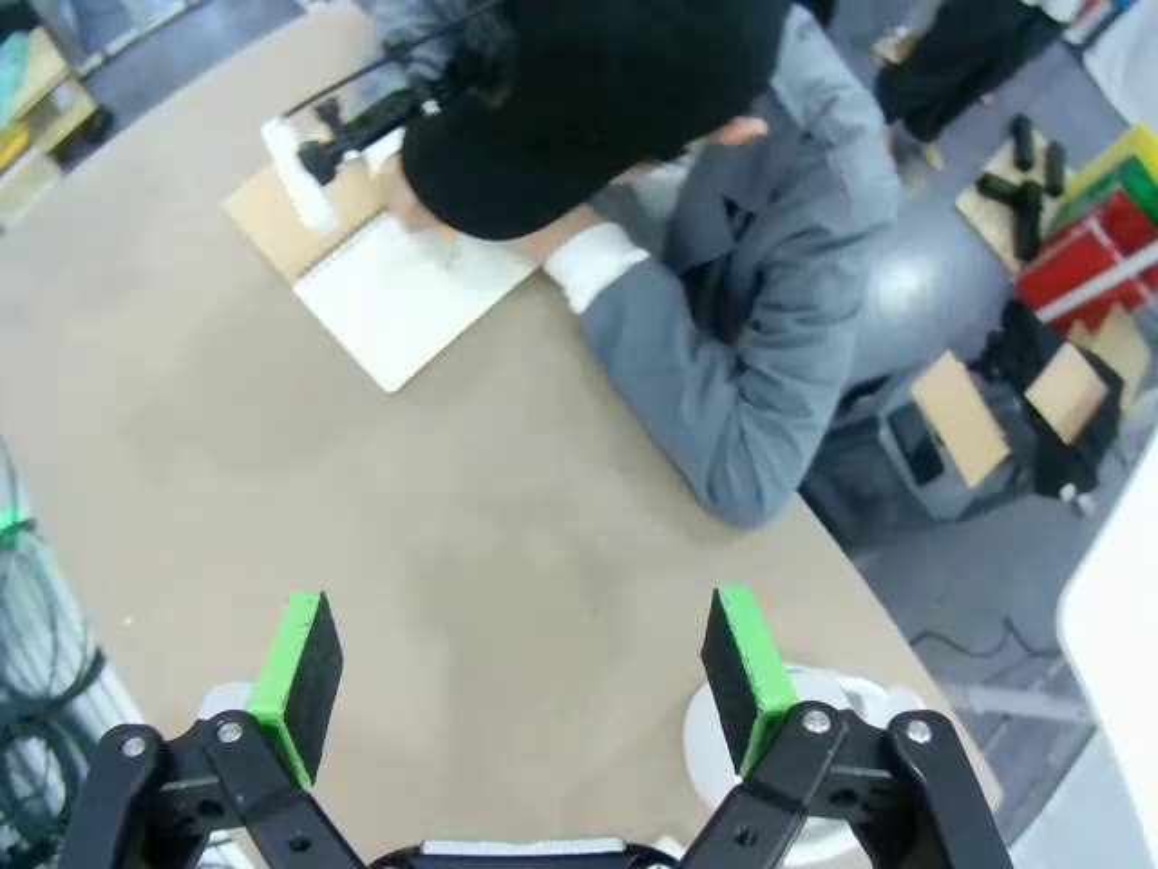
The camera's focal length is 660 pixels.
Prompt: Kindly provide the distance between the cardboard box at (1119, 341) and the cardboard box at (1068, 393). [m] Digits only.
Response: 0.594

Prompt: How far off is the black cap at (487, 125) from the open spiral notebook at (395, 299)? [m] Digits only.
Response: 0.249

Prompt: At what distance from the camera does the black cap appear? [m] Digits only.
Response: 0.348

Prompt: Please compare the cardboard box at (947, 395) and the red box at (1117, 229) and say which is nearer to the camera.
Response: cardboard box

